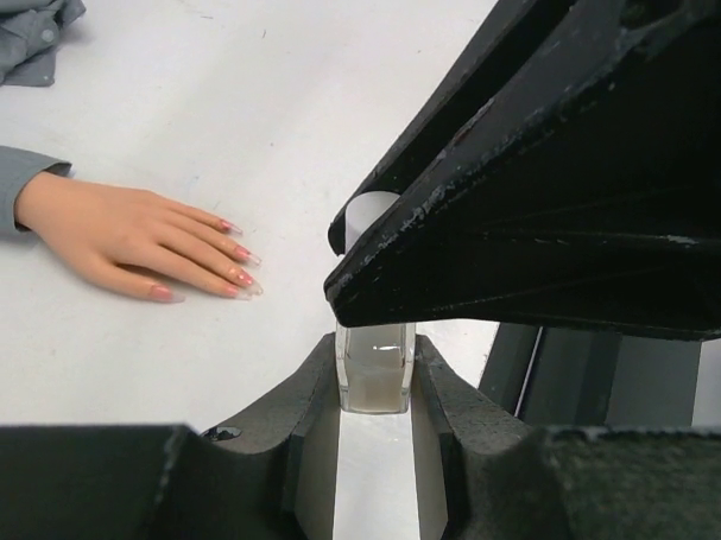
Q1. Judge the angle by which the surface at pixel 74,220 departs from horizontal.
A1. about 14°

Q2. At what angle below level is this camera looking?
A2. about 62°

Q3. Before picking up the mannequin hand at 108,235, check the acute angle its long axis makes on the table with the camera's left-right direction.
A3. about 12°

